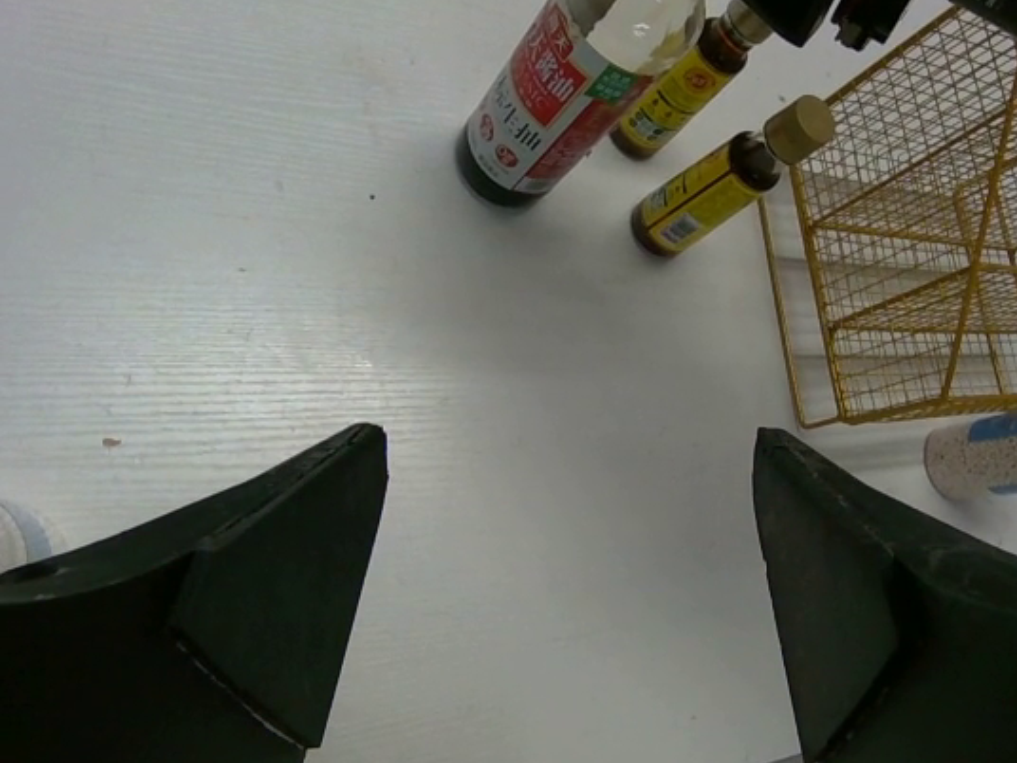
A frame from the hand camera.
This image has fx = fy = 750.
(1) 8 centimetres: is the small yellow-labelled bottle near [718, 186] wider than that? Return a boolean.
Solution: False
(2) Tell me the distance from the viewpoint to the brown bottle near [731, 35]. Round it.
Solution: Approx. 42 centimetres
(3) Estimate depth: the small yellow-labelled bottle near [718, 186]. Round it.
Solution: Approx. 43 centimetres
